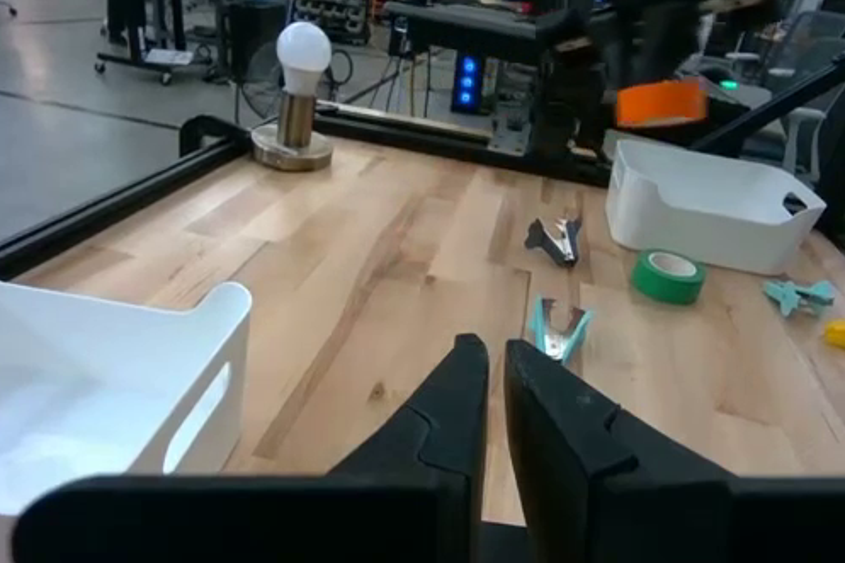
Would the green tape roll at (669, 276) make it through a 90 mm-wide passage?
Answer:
yes
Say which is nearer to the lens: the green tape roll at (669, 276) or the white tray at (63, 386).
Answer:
the white tray
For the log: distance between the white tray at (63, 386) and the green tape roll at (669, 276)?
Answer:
approx. 0.460 m
